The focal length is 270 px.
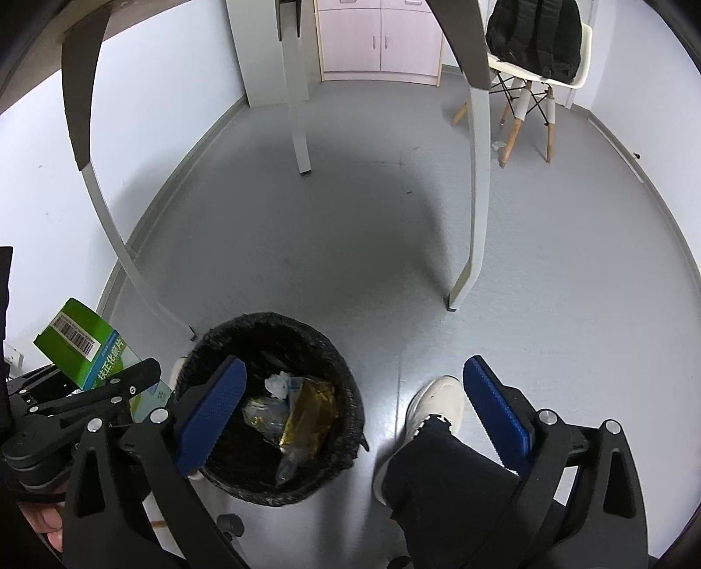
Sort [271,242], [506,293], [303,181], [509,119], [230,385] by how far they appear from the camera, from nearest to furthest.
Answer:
[230,385]
[506,293]
[271,242]
[303,181]
[509,119]

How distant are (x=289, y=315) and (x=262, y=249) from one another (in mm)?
228

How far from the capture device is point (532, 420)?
66mm

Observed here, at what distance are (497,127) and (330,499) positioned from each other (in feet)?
5.339

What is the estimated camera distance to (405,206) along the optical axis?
2.576ft

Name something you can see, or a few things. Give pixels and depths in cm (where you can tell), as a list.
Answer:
- white paper wad (277,384): 48.5 cm
- white chair (525,83): 64.3 cm
- yellow-brown wrapper (309,416): 41.4 cm
- black backpack (534,35)
- black trash bin (269,407): 44.6 cm
- box (81,345)

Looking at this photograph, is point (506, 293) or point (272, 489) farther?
point (506, 293)

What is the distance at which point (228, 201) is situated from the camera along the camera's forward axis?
83.8cm

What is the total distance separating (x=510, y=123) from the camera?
3.712 feet

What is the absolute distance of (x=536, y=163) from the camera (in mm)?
942

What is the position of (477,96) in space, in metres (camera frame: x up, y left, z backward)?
(0.185, -0.118, -0.198)

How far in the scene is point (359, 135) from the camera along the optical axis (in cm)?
101.0

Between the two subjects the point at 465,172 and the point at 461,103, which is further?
the point at 461,103

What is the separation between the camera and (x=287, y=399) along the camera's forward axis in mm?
486

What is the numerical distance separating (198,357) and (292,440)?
213mm

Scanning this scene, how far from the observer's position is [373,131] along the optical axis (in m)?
1.022

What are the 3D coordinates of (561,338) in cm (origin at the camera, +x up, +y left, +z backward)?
(-14.2, -54.4, -55.7)

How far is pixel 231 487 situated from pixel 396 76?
2.016 m
